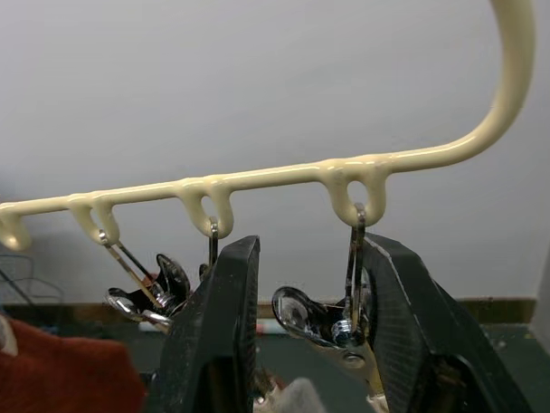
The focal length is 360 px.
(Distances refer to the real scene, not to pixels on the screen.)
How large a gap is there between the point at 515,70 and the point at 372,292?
0.198 ft

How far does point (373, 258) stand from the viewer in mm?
90

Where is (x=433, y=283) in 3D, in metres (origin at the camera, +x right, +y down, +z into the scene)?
(0.032, 0.016, 0.071)

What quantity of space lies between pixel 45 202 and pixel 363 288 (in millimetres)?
124

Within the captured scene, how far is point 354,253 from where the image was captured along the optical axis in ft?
0.35

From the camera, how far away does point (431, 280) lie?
72mm

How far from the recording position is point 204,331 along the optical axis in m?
0.06

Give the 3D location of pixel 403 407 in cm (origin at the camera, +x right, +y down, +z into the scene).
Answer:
(2.6, 4.0, 6.9)

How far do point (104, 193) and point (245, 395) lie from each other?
97 millimetres

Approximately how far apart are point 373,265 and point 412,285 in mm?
19

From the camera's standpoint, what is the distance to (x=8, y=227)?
14.4cm

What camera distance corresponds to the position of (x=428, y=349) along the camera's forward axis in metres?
0.06

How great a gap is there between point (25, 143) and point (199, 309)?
0.95m

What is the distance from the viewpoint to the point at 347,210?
107mm

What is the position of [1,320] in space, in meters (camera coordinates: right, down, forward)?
(-0.146, 0.061, 0.187)

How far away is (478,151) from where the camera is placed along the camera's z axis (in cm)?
9.7

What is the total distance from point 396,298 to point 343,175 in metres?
0.04

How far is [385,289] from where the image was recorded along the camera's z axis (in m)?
0.08
